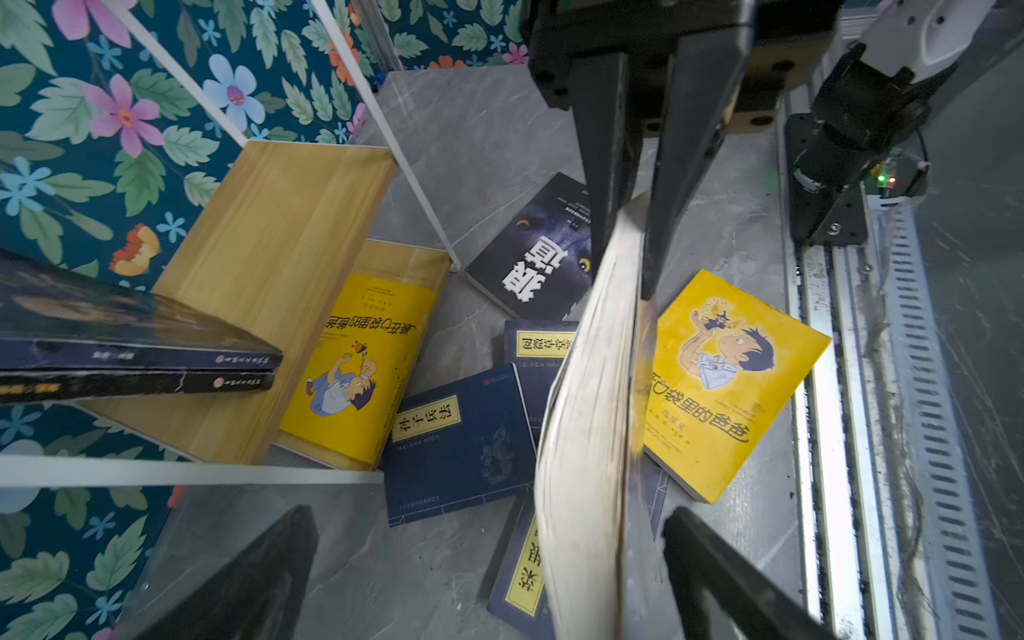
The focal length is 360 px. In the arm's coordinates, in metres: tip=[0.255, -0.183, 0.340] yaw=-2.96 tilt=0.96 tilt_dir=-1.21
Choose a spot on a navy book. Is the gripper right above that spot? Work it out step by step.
Navy book: at (460, 454)
Going straight down, the gripper lands at: (572, 516)
Gap right in the picture ≈ -0.118 m
Gap up in the picture ≈ 0.059 m
Picture right, in the arm's axes = (cos(yaw), sin(yaw)) = (cos(-2.96), sin(-2.96)) = (-0.984, -0.181)
Picture up, in the arm's axes = (-sin(yaw), cos(yaw)) = (0.181, -0.984)
Move = gap right × picture right + gap up × picture up = -0.118 × (-0.984, -0.181) + 0.059 × (0.181, -0.984) = (0.127, -0.037) m
Target = tip + move = (0.255, -0.183) + (0.127, -0.037) = (0.382, -0.220) m
Length of the move = √(0.127² + (-0.037)²) = 0.132 m
Lined up (within 0.02 m)? 0.132 ≥ 0.02, so no
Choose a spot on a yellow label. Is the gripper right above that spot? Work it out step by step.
Yellow label: at (439, 414)
Going straight down, the gripper lands at: (572, 516)
Gap right in the picture ≈ -0.147 m
Gap up in the picture ≈ 0.103 m
Picture right, in the arm's axes = (cos(yaw), sin(yaw)) = (cos(-2.96), sin(-2.96)) = (-0.984, -0.181)
Picture up, in the arm's axes = (-sin(yaw), cos(yaw)) = (0.181, -0.984)
Move = gap right × picture right + gap up × picture up = -0.147 × (-0.984, -0.181) + 0.103 × (0.181, -0.984) = (0.163, -0.075) m
Target = tip + move = (0.255, -0.183) + (0.163, -0.075) = (0.418, -0.258) m
Length of the move = √(0.163² + (-0.075)²) = 0.179 m
Lined up (within 0.02 m)? 0.179 ≥ 0.02, so no
